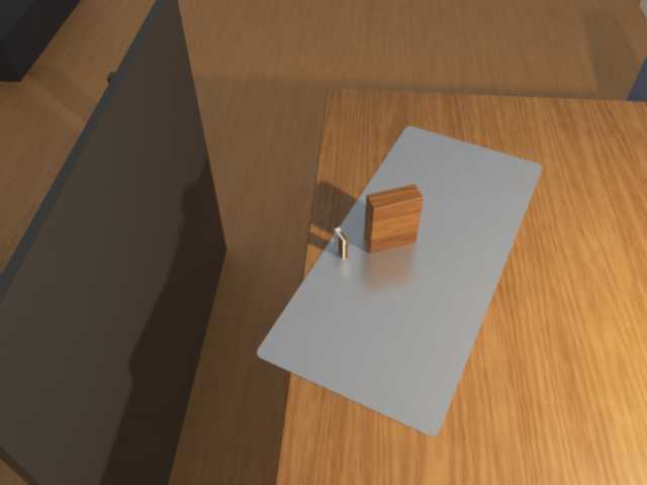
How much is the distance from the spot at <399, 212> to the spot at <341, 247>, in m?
0.13
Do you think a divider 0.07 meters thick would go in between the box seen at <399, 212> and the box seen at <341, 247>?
no
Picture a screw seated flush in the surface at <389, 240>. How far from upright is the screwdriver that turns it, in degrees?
90
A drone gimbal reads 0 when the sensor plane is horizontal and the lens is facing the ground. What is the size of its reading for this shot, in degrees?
41
